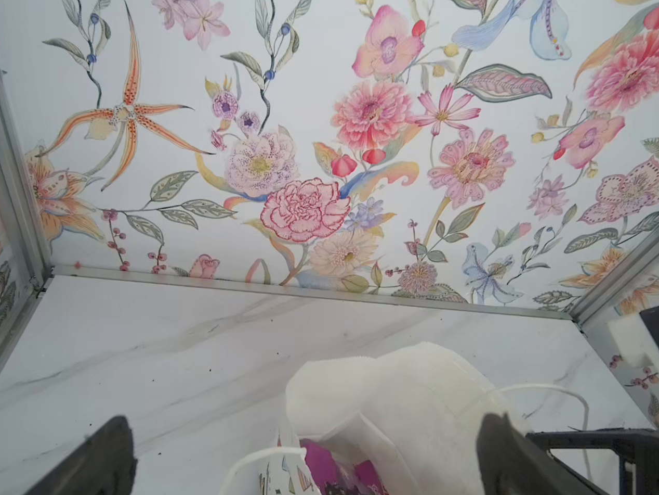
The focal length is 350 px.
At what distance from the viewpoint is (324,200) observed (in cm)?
60.8

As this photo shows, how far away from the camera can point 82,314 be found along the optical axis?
0.52 meters

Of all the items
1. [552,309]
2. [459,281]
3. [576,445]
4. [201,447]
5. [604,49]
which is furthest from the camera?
[552,309]

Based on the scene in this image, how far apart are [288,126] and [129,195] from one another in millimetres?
275

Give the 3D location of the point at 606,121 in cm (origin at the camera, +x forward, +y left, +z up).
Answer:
(61.0, -46.0, 19.8)

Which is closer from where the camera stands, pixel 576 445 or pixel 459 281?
pixel 576 445

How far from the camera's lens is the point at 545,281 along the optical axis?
866 millimetres

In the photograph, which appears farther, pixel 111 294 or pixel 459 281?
pixel 459 281

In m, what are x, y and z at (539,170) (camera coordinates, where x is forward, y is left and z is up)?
(0.658, -0.379, 0.132)

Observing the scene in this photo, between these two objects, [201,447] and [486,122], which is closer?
[201,447]

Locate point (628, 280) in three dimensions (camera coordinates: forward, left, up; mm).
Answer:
(839, -673, -69)

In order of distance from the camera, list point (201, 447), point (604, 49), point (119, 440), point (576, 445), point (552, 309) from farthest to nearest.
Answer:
point (552, 309) > point (604, 49) > point (201, 447) > point (576, 445) > point (119, 440)

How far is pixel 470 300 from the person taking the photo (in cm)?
86.2

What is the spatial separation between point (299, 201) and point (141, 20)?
321 mm

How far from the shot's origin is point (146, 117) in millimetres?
471

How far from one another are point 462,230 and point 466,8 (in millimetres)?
374

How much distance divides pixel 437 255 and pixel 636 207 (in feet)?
1.32

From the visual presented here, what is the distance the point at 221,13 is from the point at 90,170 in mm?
290

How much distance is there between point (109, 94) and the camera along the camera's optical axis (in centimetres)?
44.5

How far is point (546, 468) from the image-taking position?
0.08 m

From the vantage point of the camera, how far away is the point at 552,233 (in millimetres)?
766

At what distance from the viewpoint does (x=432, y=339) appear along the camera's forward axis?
697 mm

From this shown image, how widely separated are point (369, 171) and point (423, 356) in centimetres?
32.5
